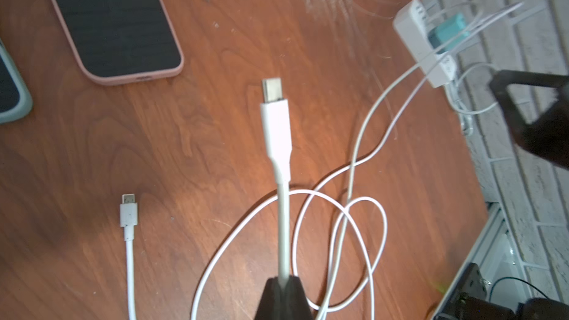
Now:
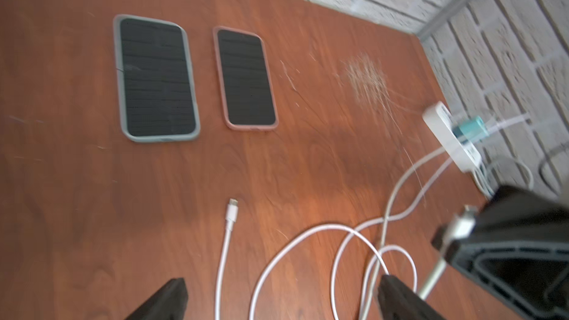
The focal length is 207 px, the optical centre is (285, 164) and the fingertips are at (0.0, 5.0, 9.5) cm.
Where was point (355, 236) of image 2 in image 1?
[317, 197]
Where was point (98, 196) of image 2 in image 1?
out of view
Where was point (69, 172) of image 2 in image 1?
out of view
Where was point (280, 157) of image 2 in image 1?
[200, 116]
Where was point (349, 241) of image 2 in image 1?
[311, 204]
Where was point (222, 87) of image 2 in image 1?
[57, 9]
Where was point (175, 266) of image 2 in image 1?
out of view
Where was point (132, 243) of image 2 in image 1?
out of view
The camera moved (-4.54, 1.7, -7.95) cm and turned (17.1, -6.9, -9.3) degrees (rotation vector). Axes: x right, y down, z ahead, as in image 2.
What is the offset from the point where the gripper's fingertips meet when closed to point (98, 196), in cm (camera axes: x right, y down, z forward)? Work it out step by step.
In image 1: out of view, so can't triangulate
Estimated depth: about 19.3 cm
Right of the camera: about -17.6 cm
Down from the camera: about 2.8 cm
Offset = (right, down, depth) - fingertips = (-17.6, 2.8, 19.3) - (0.0, 5.0, 9.5) = (-17.6, -2.2, 9.8) cm
Between the fingers? no
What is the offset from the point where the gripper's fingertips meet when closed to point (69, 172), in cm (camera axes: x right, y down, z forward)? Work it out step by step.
In image 1: out of view, so can't triangulate
Estimated depth: about 18.9 cm
Right of the camera: about -19.9 cm
Down from the camera: about 0.7 cm
Offset = (right, down, depth) - fingertips = (-19.9, 0.7, 18.9) - (0.0, 5.0, 9.5) = (-19.9, -4.3, 9.4) cm
Between the fingers? no
